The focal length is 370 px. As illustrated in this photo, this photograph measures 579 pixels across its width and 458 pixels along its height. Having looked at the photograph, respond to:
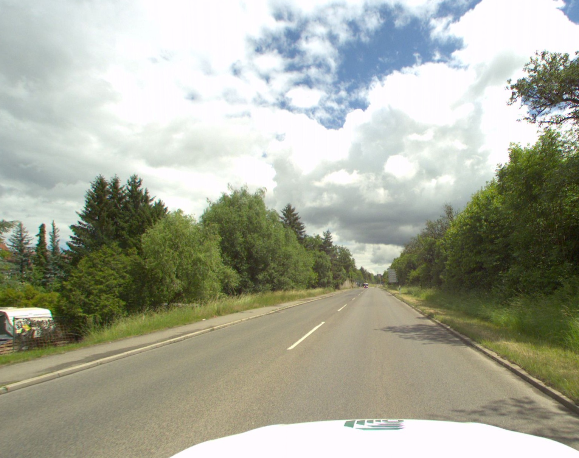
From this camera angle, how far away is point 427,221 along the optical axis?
42098mm

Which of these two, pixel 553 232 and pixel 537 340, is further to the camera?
pixel 553 232

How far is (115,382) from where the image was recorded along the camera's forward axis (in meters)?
6.94

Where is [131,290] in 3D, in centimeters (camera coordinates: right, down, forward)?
(-888, 366, 2359)

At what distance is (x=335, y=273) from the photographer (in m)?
76.5

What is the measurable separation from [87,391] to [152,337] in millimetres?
6824

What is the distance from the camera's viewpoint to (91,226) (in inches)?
1933

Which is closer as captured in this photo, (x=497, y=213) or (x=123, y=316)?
(x=497, y=213)

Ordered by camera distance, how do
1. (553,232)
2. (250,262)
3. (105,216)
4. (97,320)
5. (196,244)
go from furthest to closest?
(105,216) > (250,262) > (196,244) > (97,320) > (553,232)

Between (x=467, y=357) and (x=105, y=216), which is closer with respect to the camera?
(x=467, y=357)

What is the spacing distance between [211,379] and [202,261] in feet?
58.2

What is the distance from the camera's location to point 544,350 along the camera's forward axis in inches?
250

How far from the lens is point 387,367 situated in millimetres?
5934

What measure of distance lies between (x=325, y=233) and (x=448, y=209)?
132 ft

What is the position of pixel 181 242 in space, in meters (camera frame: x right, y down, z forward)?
(-6.04, 0.89, 23.59)

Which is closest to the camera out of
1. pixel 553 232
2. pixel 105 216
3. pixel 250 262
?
pixel 553 232

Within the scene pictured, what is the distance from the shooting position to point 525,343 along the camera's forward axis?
7.00 m

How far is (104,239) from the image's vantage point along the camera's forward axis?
1870 inches

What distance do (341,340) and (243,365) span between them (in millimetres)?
3269

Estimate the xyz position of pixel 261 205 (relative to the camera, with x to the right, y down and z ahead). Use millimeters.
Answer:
(-2679, -2454, 43529)

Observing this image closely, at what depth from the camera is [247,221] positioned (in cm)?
4205

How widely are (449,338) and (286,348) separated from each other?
13.9 feet

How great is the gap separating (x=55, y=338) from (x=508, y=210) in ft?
77.5
